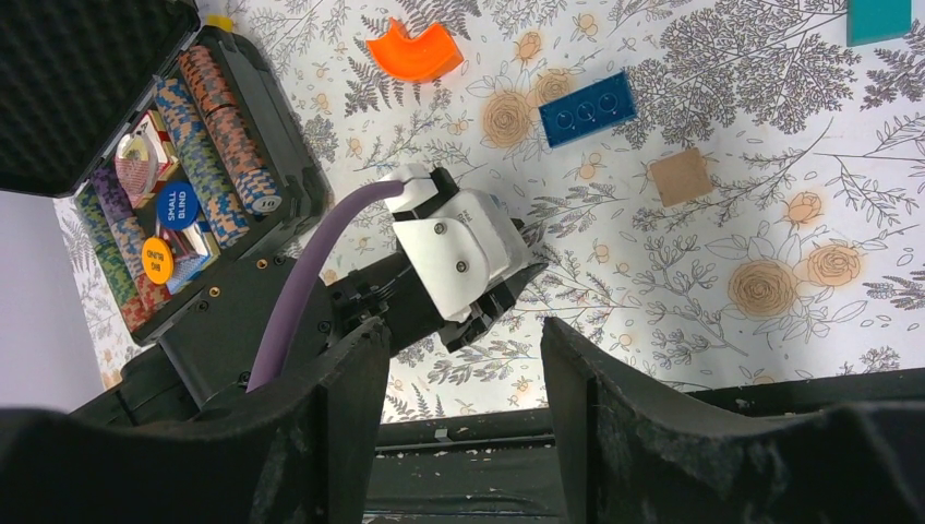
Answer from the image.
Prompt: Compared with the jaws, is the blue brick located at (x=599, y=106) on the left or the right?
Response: Confirmed: right.

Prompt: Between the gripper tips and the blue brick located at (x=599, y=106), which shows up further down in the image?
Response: In the image, the gripper tips appear further down.

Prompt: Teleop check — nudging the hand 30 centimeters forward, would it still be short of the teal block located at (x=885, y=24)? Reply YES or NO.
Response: NO

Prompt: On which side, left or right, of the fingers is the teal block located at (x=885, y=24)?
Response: Right.

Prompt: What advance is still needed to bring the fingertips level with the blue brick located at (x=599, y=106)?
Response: Looks like 21.8 centimeters.

